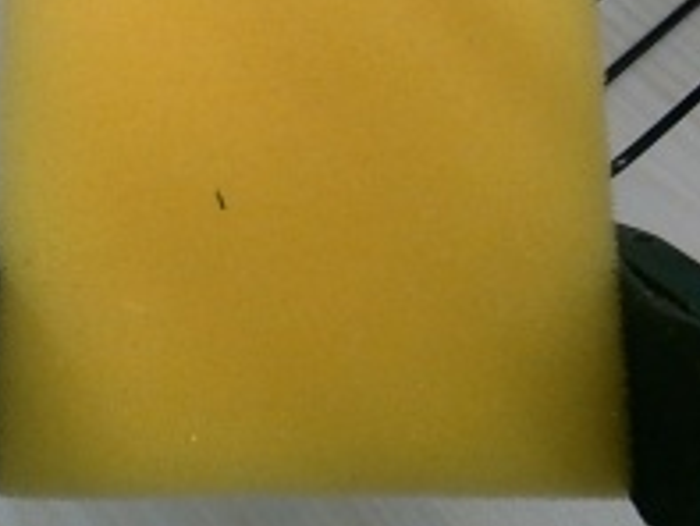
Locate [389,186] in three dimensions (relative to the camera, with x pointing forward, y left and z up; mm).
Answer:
(85, -4, 8)

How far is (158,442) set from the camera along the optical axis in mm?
81

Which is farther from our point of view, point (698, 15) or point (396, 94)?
point (698, 15)

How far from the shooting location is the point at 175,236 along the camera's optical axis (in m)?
0.08

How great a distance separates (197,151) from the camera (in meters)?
0.08

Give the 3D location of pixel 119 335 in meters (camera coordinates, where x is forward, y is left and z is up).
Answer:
(0.080, 0.025, -0.008)

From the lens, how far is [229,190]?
0.271 feet

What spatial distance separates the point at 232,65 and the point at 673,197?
0.20 metres

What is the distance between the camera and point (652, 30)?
27.1 centimetres

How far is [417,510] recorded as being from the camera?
216 mm

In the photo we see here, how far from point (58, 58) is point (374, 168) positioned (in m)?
0.04

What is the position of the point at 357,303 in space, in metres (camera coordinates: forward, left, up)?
(0.084, 0.000, -0.004)

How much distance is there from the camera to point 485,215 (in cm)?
8.7

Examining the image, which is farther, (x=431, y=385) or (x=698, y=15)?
(x=698, y=15)

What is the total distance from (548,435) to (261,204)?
3.9cm

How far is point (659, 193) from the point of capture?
0.25 meters

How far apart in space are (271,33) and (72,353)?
0.135 ft

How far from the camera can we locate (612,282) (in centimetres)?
9.0

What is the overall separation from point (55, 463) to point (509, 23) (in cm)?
6.9

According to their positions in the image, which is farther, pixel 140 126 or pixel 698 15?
pixel 698 15
